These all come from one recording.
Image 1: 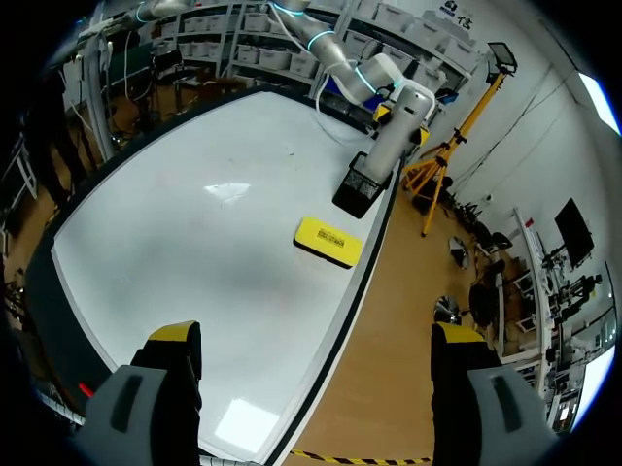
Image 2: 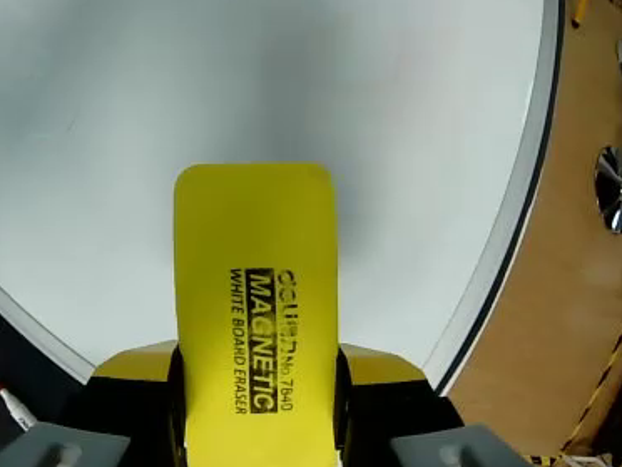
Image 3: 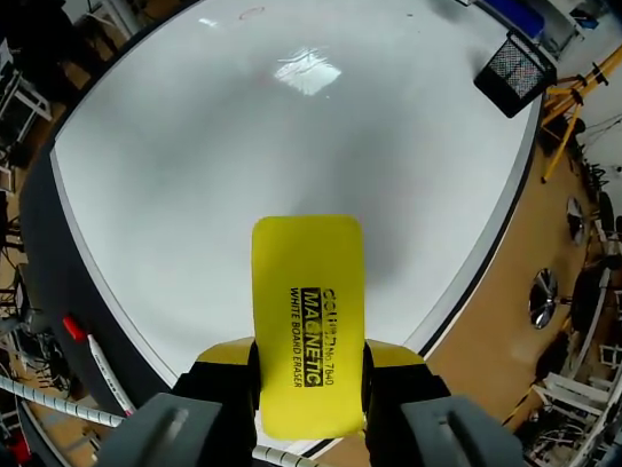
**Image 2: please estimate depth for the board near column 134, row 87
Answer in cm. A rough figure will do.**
Roughly 18cm.

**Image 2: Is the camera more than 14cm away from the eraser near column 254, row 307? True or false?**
False.

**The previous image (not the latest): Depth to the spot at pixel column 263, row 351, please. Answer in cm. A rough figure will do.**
It's roughly 9cm from the lens.

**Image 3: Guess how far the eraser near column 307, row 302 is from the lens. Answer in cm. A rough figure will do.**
The camera is 9cm from the eraser near column 307, row 302.

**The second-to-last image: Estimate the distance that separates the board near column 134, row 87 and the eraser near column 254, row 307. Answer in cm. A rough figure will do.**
Looks like 16cm.

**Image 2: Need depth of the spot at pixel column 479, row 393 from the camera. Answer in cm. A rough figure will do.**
About 22cm from the camera.

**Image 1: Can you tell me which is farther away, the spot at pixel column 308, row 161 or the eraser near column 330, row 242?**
The spot at pixel column 308, row 161 is the farther one.

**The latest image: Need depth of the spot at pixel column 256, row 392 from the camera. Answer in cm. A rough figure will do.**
Maybe 8cm.

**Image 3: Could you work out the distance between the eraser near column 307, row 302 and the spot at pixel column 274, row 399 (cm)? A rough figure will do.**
My estimate is 5cm.

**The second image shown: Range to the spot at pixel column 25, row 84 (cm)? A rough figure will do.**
Maybe 17cm.

